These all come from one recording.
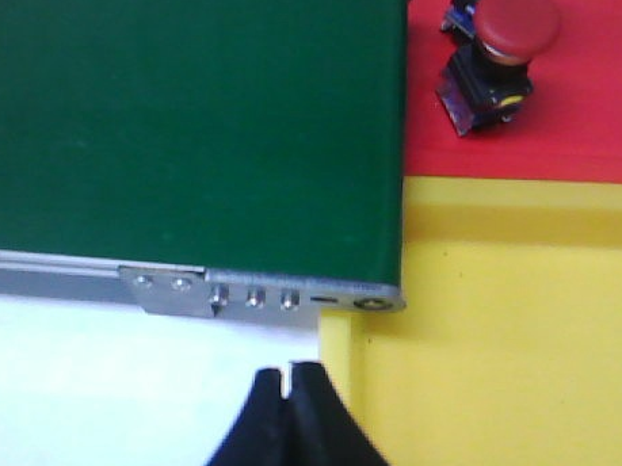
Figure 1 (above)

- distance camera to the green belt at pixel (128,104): 27.9 cm
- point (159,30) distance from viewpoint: 29.1 cm
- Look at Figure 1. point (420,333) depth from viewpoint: 32.3 cm
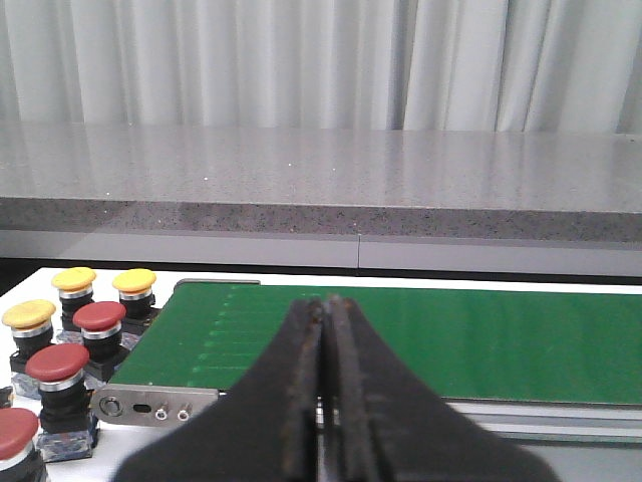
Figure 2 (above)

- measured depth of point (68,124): 116.3 cm
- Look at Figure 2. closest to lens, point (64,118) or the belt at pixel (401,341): the belt at pixel (401,341)
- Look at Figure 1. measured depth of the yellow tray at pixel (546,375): 32.0 cm
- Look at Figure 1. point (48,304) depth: 32.0 cm
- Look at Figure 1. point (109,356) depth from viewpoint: 31.3 cm
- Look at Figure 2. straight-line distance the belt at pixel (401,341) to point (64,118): 113.0 cm
